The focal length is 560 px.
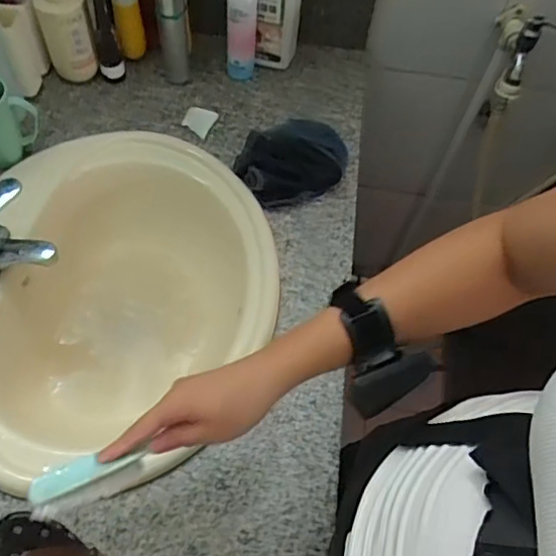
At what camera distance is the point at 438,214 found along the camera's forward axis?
4.278 feet

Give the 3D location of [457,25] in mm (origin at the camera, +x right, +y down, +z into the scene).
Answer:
(290, -409, 988)

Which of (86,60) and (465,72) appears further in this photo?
(465,72)

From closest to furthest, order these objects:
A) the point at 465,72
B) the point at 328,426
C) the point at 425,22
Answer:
1. the point at 328,426
2. the point at 425,22
3. the point at 465,72

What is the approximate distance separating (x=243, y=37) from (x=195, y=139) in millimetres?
170

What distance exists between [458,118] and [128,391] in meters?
0.856

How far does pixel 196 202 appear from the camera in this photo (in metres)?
0.820

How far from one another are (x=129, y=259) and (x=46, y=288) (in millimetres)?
128

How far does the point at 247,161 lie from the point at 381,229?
1.876 ft

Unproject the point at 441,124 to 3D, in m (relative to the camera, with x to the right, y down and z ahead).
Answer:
(0.327, -0.306, 1.203)

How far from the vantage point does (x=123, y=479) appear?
1.481 ft

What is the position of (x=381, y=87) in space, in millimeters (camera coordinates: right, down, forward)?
(185, -343, 1076)

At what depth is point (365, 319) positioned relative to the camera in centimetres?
45.0

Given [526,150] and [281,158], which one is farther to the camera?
[526,150]

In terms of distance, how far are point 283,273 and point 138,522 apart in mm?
356

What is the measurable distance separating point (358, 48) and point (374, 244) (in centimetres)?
48.2

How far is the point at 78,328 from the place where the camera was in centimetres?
77.2

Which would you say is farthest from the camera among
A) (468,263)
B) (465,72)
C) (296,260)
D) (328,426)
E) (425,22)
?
(465,72)

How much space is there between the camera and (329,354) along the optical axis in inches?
17.85

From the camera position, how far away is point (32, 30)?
0.825 metres

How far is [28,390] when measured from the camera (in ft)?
2.255

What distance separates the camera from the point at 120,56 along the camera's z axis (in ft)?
2.938

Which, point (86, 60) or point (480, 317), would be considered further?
point (86, 60)
